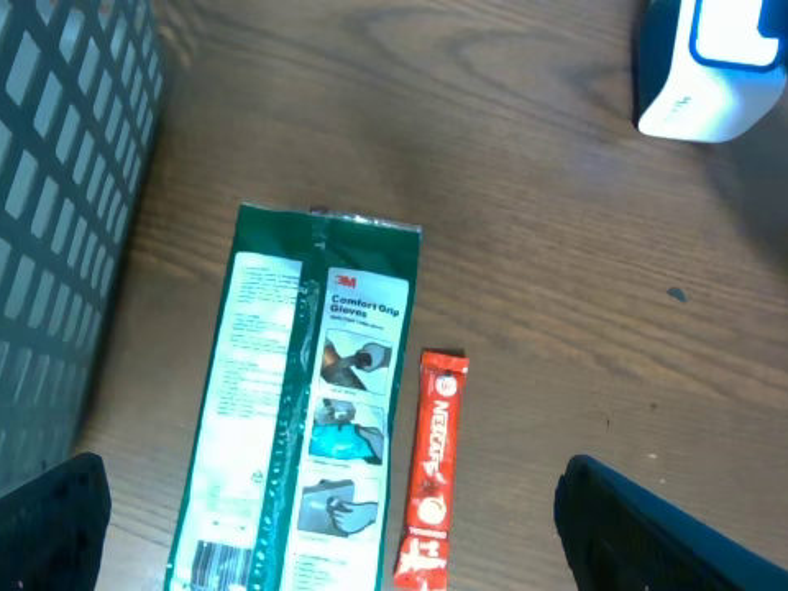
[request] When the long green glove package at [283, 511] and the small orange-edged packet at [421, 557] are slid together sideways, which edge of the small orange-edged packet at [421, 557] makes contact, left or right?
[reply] Left
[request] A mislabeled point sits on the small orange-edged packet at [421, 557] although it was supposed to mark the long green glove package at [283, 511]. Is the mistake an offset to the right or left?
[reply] Right
